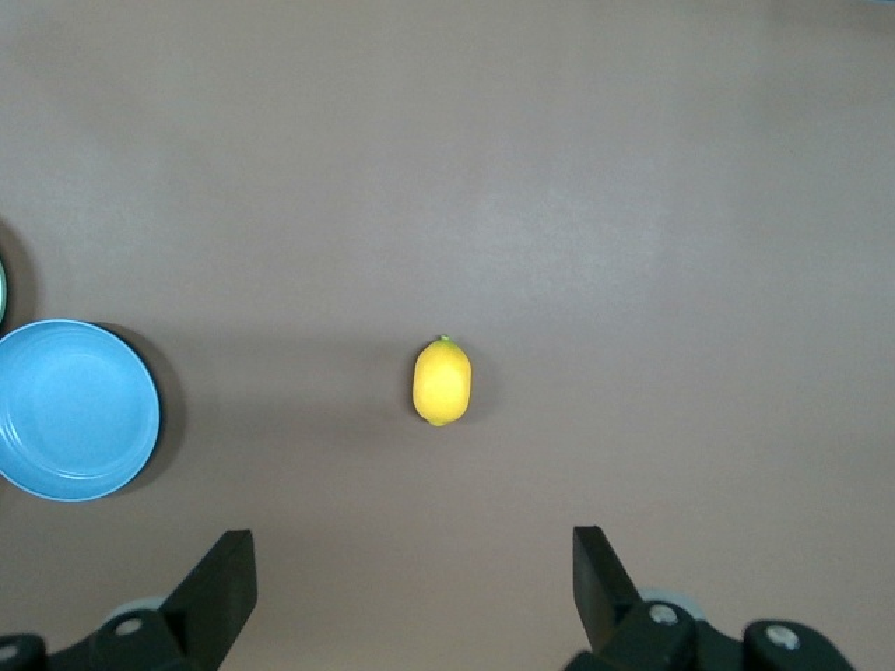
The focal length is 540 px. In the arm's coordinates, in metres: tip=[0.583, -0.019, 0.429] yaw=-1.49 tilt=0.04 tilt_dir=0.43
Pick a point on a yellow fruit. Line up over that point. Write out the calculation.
Yellow fruit: at (442, 373)
Going straight down, the gripper lands at: (441, 366)
Gap right in the image ~ 0.000 m
Gap up in the image ~ -0.007 m
Image right, in the arm's axes = (cos(yaw), sin(yaw)) = (cos(-1.49), sin(-1.49)) = (0.081, -0.997)
Image up, in the arm's axes = (-sin(yaw), cos(yaw)) = (0.997, 0.081)
Move = gap right * image right + gap up * image up = 0.000 * (0.081, -0.997) + (-0.007) * (0.997, 0.081) = (-0.007, -0.001) m
Goal = tip + move = (0.583, -0.019) + (-0.007, -0.001) = (0.576, -0.020) m
Length of the move = sqrt((-0.007)**2 + (-0.001)**2) = 0.007 m
Already lined up (within 0.02 m)? 0.007 < 0.02, so yes
